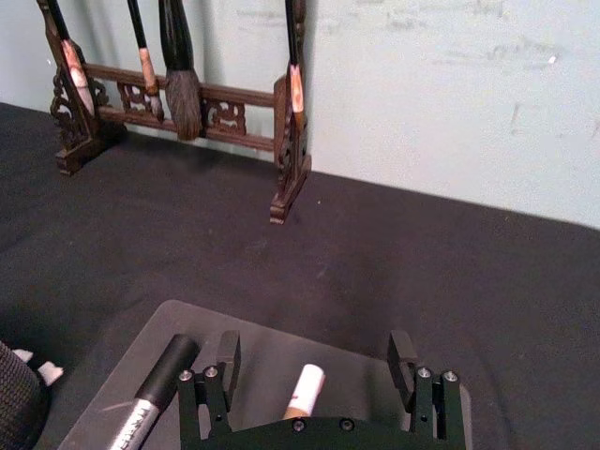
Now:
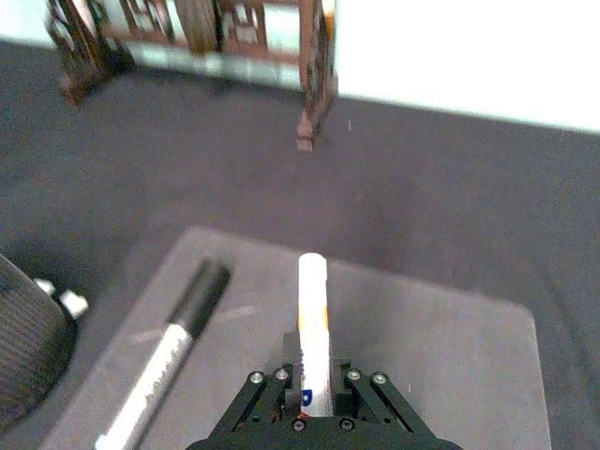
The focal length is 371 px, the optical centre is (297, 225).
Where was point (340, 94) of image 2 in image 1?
[313, 168]
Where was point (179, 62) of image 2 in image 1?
[169, 135]
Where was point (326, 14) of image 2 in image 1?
[297, 113]
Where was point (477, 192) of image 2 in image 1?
[429, 271]
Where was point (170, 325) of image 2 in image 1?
[139, 400]
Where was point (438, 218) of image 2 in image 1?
[392, 296]
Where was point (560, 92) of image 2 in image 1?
[502, 181]
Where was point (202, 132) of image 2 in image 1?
[184, 204]
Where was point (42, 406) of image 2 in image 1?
out of view
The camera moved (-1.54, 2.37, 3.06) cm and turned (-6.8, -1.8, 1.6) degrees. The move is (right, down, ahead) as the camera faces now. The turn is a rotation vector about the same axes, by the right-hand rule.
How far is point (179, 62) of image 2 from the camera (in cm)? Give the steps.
Match in image 1: (169, 135)
Lens distortion: small
Without the rotation = (169, 135) rotated by (6.8, 1.8, -1.6) degrees = (174, 92)
Shift in y = 92 - 62 = 30 px
Pixels from centre = 92 - 225 = -133 px
Depth = (focal length * move down - pixels from centre * move ahead) / shift = (371 * 2.37 - (-133) * 3.06) / 30 = (879.27 - (-406.98)) / 30 = 1286.25 / 30 = 42.9 cm
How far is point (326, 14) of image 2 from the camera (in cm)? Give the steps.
Match in image 1: (297, 113)
Lens distortion: small
Without the rotation = (297, 113) rotated by (6.8, 1.8, -1.6) degrees = (305, 63)
Shift in y = 63 - 14 = 49 px
Pixels from centre = 63 - 225 = -162 px
Depth = (focal length * move down - pixels from centre * move ahead) / shift = (371 * 2.37 - (-162) * 3.06) / 49 = (879.27 - (-495.72)) / 49 = 1374.99 / 49 = 28.1 cm
